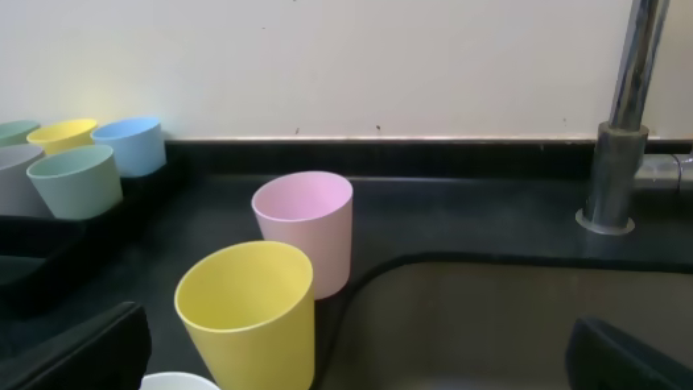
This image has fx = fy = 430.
lens-to-pink cup at column 304, row 228 distance: 0.296 m.
nearest to cam (point column 308, row 146|the faucet at column 628, row 88): The faucet at column 628, row 88.
the faucet at column 628, row 88 distance from the pink cup at column 304, row 228: 0.278 m.
point column 27, row 370 distance to camera: 0.068 m.
spatial distance point column 160, row 25 to point column 265, row 308: 0.401 m.
camera-to-point column 265, row 308 distance: 0.282 m.
point column 111, row 343 depth (from camera): 0.084 m.
